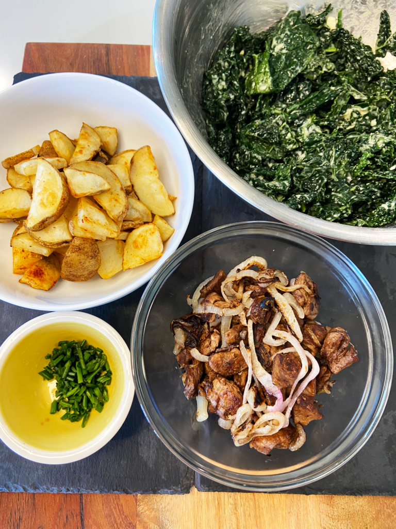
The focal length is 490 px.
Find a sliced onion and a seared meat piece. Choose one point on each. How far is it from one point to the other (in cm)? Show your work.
Sliced onion: pixel (249, 369), depth: about 38.7 cm
Seared meat piece: pixel (338, 350), depth: about 39.1 cm
Offset across the image: about 7.3 cm
Depth offset = 39.1 - 38.7 = 0.4 cm
Distance = sqrt(offset across the image^2 + depth offset^2) = sqrt(7.3^2 + 0.4^2) = 7.3 cm
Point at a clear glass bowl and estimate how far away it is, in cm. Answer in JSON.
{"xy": [335, 310], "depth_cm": 43.3}
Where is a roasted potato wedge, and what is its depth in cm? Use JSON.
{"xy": [46, 197], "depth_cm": 37.0}
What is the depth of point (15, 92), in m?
0.412
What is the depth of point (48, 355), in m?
0.434
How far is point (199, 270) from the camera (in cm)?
44.1
